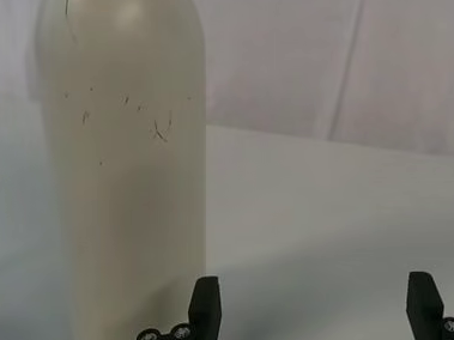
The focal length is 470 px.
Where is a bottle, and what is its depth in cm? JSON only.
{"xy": [120, 40], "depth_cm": 16.4}
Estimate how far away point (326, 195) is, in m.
0.42
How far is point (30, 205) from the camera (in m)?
0.37
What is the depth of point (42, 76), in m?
0.17
